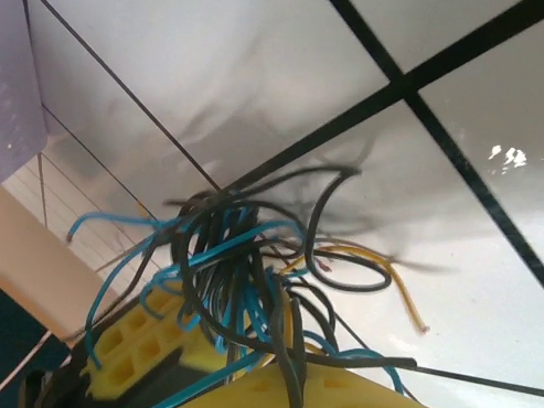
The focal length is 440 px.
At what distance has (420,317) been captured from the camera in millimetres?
139

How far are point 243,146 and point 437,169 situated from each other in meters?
0.063

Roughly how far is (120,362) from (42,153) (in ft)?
0.761

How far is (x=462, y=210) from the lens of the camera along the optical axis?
0.311 feet

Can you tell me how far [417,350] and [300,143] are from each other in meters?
0.093

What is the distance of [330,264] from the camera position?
15.3 centimetres

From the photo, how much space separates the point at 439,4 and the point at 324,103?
3.6cm

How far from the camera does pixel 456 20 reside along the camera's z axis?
68 millimetres

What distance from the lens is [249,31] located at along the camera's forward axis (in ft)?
0.329

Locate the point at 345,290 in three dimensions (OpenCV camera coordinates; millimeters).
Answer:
(28, 32, 160)

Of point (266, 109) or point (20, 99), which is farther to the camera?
point (20, 99)

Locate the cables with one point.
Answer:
(235, 266)

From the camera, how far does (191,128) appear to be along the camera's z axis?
0.150 m

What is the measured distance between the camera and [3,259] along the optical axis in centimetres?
72.1

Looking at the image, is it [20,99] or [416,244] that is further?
[20,99]

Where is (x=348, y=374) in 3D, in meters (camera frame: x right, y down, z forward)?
(0.014, 0.032, 0.081)

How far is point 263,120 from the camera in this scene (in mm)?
121
